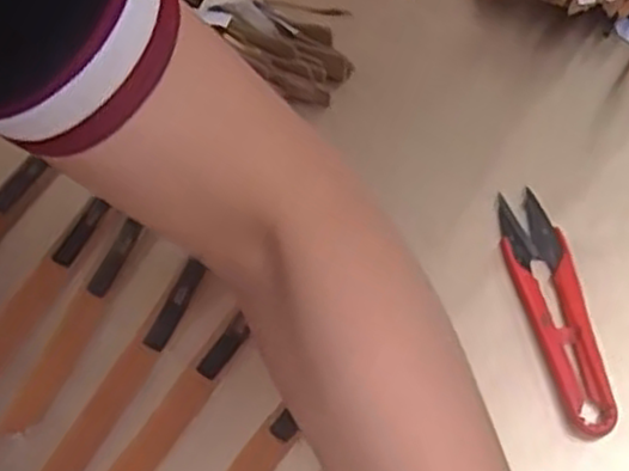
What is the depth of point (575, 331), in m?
0.39
